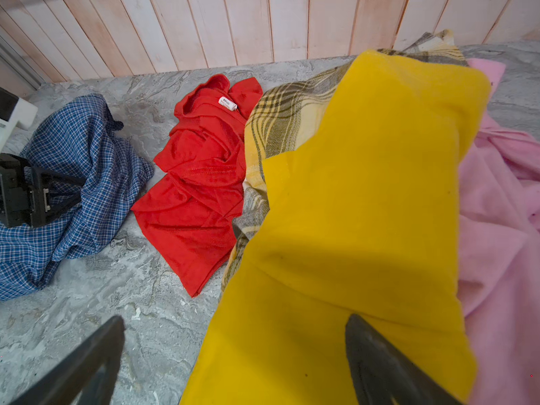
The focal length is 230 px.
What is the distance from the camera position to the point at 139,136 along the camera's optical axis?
38.9 centimetres

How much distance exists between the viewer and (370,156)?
0.473 ft

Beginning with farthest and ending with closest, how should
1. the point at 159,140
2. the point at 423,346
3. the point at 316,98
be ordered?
the point at 159,140 > the point at 316,98 > the point at 423,346

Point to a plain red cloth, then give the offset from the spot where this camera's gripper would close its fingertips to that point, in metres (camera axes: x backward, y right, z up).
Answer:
(202, 182), offset (-0.191, -0.072, 0.073)

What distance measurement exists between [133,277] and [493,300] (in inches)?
12.98

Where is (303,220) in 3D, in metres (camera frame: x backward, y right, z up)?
(-0.152, 0.020, -0.011)

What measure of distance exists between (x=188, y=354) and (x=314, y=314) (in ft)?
0.568

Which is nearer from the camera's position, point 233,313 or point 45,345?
point 233,313

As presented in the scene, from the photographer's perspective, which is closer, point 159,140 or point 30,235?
point 30,235

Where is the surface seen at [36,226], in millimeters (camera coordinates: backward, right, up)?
(-228, -274, -27)

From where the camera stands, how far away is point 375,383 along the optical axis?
0.087 metres

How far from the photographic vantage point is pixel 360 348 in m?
0.090

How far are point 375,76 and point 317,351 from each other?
16.3 centimetres

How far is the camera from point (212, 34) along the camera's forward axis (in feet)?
1.390

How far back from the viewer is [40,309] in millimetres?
267

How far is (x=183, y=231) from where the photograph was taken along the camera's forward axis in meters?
0.286

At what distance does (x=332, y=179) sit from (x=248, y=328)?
0.349 ft

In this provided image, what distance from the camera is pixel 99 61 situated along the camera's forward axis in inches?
19.52
